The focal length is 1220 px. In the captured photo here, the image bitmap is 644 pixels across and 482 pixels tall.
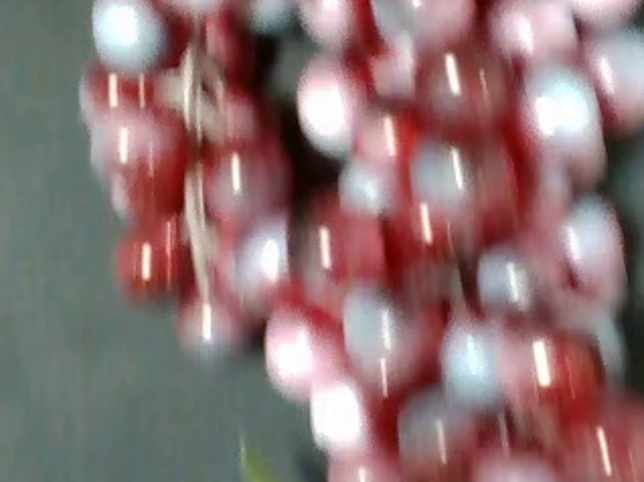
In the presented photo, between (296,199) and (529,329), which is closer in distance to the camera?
(529,329)

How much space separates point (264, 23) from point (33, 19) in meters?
0.06

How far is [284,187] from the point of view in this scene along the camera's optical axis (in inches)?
9.51

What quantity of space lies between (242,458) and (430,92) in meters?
0.11

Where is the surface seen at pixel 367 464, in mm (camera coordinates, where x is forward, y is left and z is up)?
(229, -9, -42)

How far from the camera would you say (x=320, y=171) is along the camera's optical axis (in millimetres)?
264

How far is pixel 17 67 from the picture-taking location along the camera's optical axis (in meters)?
0.28

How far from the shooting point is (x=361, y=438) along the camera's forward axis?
0.23 m

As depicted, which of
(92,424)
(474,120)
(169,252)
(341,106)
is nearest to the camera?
(474,120)

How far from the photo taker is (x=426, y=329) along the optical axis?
22.1cm

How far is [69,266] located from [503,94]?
0.12m

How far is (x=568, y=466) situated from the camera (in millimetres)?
208

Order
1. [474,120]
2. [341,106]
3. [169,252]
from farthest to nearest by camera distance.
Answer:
[169,252] → [341,106] → [474,120]

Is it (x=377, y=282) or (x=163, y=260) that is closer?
(x=377, y=282)

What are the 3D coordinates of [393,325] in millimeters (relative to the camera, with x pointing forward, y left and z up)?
(219, -13, -15)

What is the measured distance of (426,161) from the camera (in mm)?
209

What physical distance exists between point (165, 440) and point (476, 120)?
11.8 centimetres

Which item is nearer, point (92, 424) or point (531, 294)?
point (531, 294)

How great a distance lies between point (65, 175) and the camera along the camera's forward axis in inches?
10.97

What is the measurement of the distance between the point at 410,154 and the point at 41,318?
109mm

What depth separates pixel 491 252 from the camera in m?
0.22

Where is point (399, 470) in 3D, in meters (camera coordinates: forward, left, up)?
(0.228, -0.014, -0.043)

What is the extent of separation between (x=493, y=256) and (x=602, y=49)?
0.147 ft
